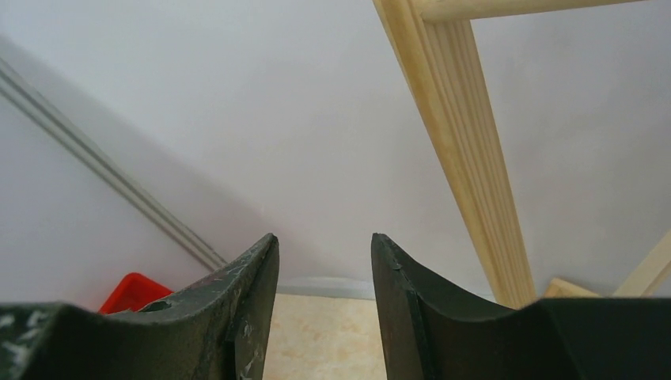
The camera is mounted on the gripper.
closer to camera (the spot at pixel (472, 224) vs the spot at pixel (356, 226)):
the spot at pixel (472, 224)
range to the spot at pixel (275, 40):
390 millimeters
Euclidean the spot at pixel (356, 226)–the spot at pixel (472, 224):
351 millimeters
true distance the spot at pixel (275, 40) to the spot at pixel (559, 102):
315 millimeters
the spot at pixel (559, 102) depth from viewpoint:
356 millimeters
